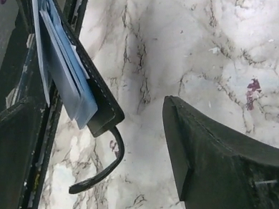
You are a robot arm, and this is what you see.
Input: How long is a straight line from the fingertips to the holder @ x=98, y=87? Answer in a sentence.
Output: The gap from the gripper tips to the holder @ x=98, y=87 is around 0.01 m.
